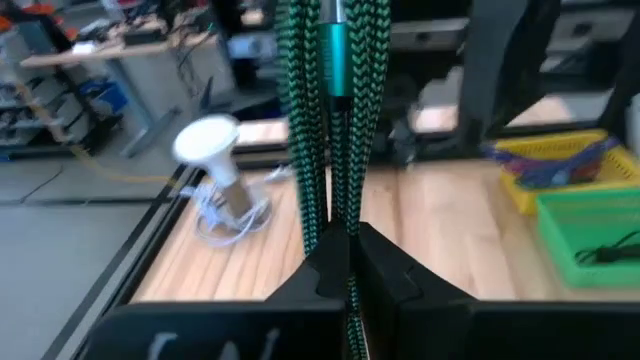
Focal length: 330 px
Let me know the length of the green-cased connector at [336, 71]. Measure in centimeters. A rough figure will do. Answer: Around 2cm, longest side.
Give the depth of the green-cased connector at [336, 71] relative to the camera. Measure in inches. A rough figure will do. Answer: Roughly 3in from the viewpoint.
